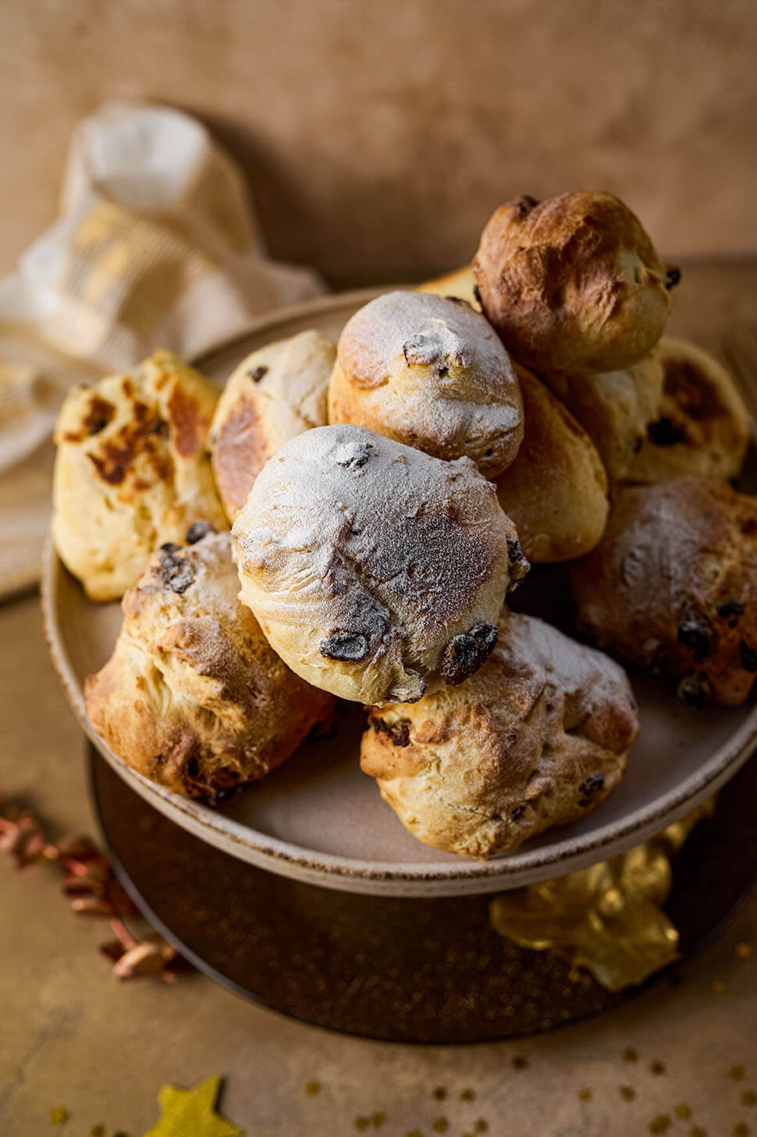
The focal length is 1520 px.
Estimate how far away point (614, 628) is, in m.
0.48
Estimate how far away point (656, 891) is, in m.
0.55
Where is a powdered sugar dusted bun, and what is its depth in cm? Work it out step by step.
Pixel: (374, 564)
Endpoints: (255, 482), (492, 643)
Size in the image = √((492 − 255)² + (643 − 482)²) = 287 px
True size ≈ 7.5 cm
Depth = focal length × true size / size in the image = 1520 × 7.5 / 287 = 39.7 cm
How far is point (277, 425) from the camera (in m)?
0.46
